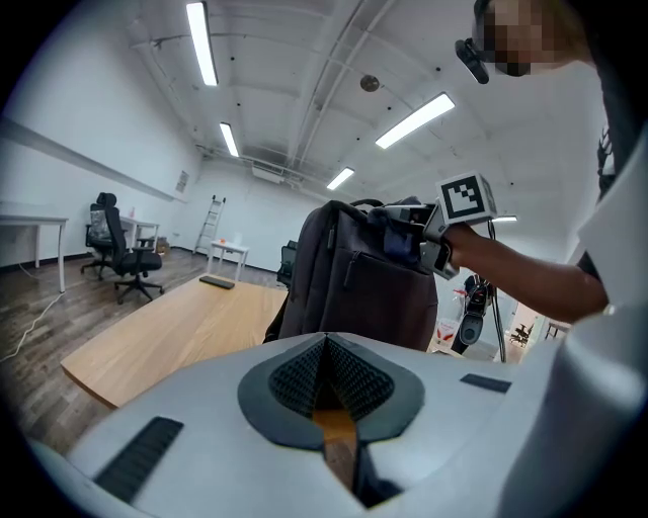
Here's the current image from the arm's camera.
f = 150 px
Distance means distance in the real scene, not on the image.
Prompt: If I drew a straight line from pixel (212, 342) to pixel (373, 122), how long would it be?
Response: The distance is about 3.6 m.

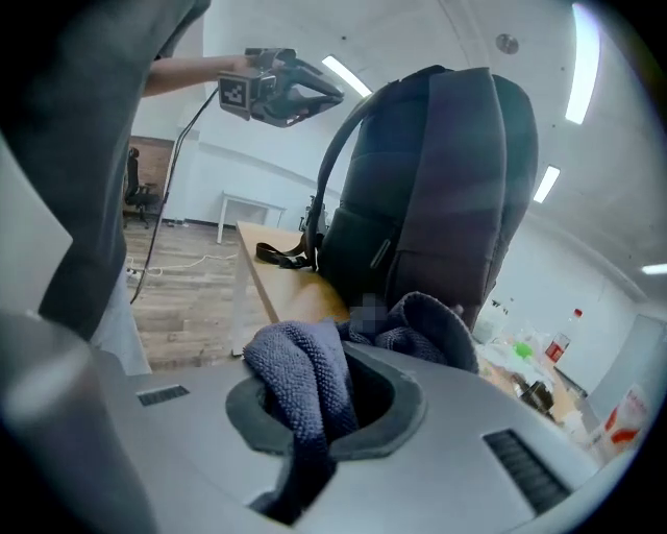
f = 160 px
Prompt: If I drew a straight line from pixel (324, 302) to pixel (329, 262), how long would it be?
Response: The distance is about 0.1 m.

